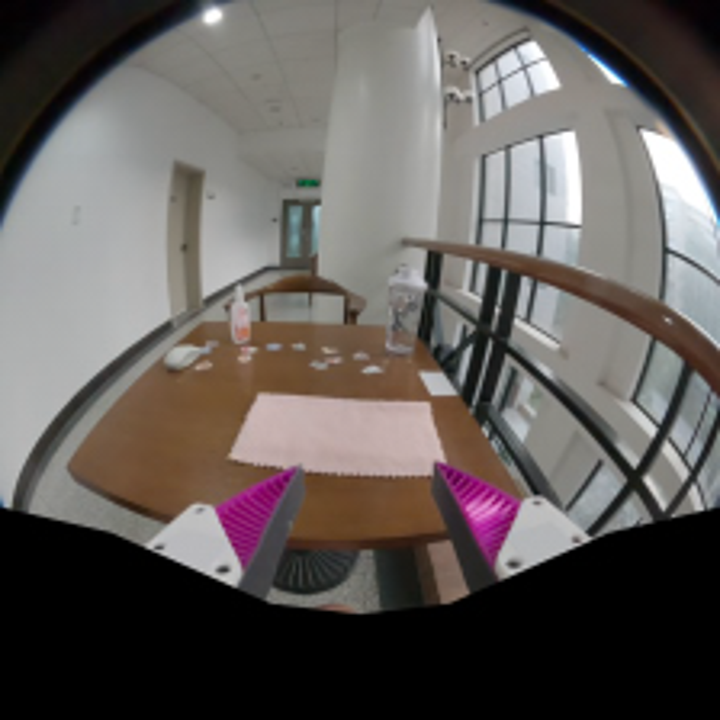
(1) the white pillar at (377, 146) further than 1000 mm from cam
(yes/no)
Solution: yes
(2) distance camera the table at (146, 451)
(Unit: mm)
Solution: It's 314 mm away.
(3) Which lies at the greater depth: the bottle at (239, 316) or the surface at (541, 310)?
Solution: I'd go with the surface at (541, 310).
